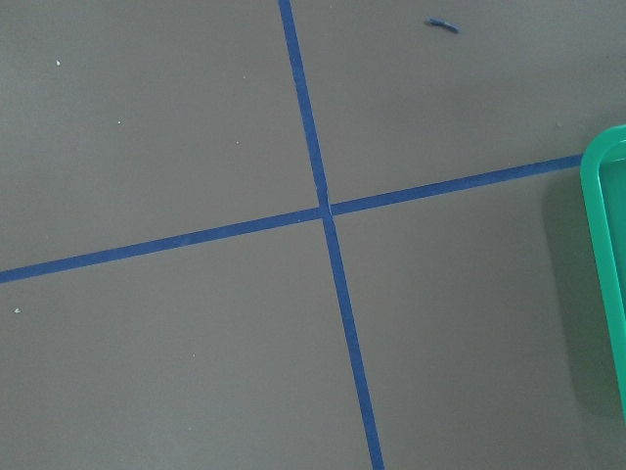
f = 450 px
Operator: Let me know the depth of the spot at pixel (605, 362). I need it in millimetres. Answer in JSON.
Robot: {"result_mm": 387}
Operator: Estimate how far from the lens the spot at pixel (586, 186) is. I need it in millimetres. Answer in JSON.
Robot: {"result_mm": 354}
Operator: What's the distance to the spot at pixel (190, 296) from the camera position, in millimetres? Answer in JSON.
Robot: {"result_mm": 398}
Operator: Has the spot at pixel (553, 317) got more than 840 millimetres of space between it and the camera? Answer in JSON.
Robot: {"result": false}
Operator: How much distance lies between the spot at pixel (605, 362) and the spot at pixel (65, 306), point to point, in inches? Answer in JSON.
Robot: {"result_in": 18.6}
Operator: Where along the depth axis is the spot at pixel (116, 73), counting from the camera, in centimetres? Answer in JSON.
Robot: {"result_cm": 39.8}
